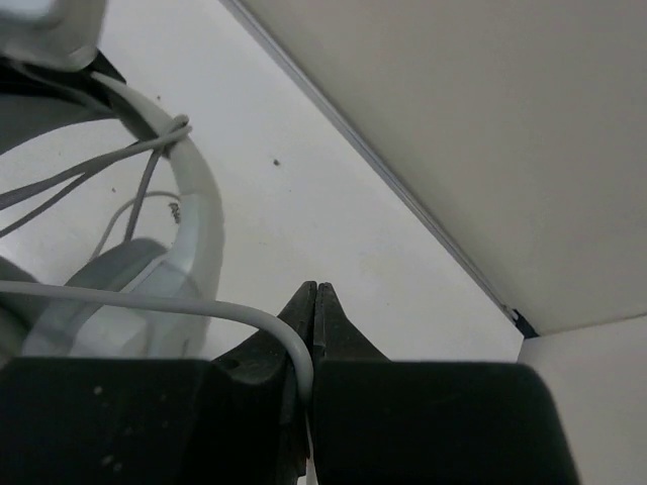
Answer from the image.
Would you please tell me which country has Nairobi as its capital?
Kenya
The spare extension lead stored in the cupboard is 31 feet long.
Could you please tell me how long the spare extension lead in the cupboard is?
31 feet
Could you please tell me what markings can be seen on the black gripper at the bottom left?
Small pale specks
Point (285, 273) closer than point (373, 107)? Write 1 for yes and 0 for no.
1
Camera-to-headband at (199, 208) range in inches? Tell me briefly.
The headband at (199, 208) sits 7.9 inches from the camera.
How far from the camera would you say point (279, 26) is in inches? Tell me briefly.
The distance from the camera to point (279, 26) is 26.6 inches.
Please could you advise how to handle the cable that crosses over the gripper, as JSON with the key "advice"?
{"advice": "Ease it clear of the gripper before moving, and avoid pulling or pinching it."}
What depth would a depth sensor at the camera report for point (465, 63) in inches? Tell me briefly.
Point (465, 63) has a depth from the camera of 21.1 inches.
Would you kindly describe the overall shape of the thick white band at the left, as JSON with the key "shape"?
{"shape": "curved arc"}
